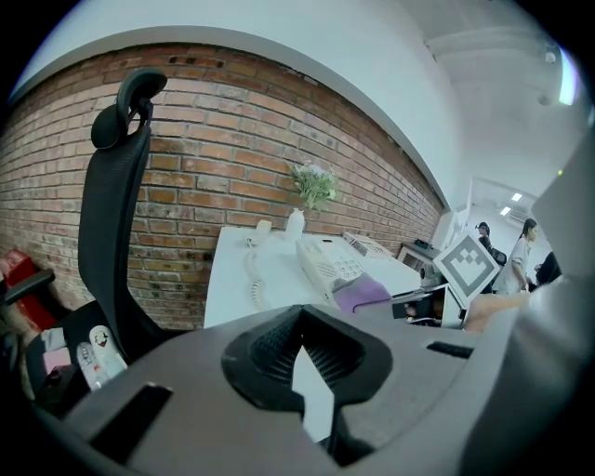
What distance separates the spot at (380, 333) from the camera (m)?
I'd estimate 0.061 m.
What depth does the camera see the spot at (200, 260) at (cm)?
Roughly 52.5 cm.
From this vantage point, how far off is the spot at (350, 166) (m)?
That's 0.664 m.
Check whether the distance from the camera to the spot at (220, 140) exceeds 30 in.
no
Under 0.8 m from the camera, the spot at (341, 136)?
yes
